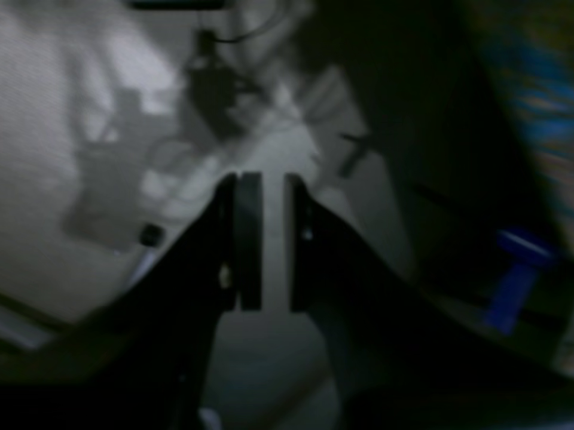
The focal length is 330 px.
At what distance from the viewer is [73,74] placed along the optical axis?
17.7 centimetres

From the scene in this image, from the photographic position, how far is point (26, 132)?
17.9 cm

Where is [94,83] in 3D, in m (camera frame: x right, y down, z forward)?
(-0.113, -0.077, 0.184)

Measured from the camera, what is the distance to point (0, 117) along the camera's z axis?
0.171 metres

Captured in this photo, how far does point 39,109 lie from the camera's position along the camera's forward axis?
0.581ft

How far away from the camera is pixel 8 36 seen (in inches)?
6.26

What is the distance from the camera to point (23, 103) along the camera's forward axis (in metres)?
0.173

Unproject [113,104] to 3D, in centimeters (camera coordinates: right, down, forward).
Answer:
(-10.5, -6.7, 19.2)

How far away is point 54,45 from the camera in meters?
0.169

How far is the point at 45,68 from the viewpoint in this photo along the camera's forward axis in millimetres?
171

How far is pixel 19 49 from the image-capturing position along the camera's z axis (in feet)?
0.535

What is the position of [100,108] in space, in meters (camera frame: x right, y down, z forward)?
(-0.112, -0.064, 0.190)
